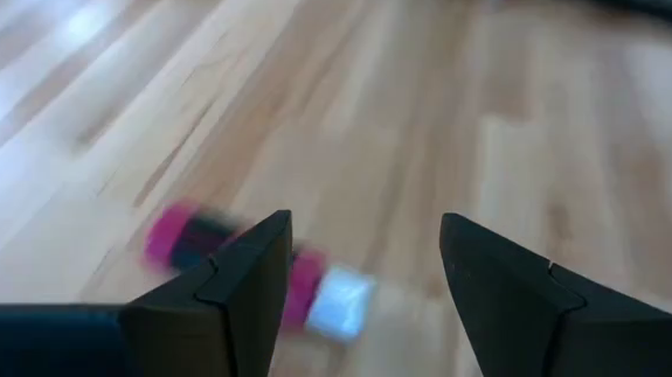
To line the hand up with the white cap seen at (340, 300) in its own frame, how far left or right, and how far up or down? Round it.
1 cm left; 6 cm down.
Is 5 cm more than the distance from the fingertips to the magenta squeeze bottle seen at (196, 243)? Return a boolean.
False
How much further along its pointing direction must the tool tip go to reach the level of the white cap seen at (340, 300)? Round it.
Around 4 cm.
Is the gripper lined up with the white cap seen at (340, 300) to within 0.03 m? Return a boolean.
False
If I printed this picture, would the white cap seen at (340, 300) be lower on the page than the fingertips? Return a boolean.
True.
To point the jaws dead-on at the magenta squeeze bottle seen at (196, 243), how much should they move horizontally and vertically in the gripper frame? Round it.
7 cm left; 4 cm down.
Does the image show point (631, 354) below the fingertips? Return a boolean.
True.
